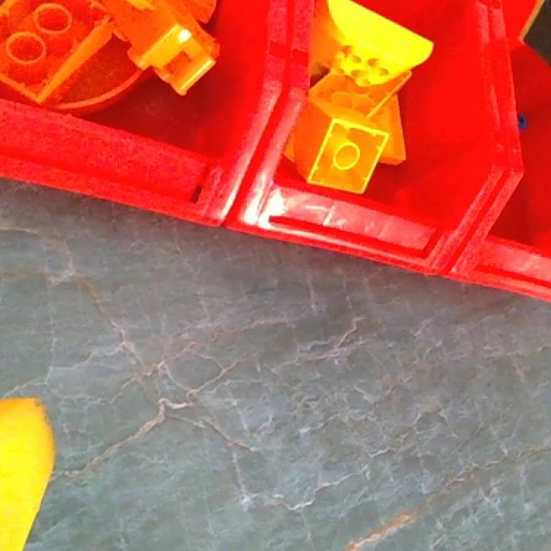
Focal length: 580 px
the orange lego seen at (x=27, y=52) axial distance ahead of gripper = 14.8 centimeters.
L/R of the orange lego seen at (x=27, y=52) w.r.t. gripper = Left.
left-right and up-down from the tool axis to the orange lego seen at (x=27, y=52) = Left by 11.4 centimeters, up by 3.2 centimeters.
